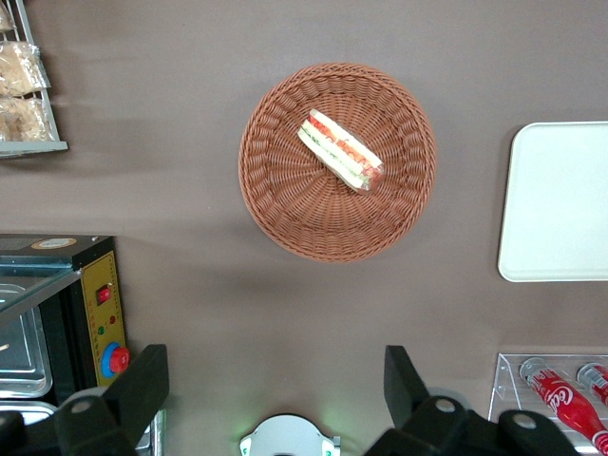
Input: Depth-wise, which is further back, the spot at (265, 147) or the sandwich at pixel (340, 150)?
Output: The spot at (265, 147).
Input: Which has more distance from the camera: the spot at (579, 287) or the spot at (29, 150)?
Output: The spot at (579, 287).
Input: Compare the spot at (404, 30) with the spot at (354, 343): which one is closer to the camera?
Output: The spot at (404, 30).
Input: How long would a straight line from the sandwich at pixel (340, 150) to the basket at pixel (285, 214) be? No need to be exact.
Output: 16 cm.
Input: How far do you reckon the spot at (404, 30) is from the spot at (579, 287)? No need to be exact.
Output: 52 cm.
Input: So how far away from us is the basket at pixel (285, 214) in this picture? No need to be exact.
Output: 61 cm.
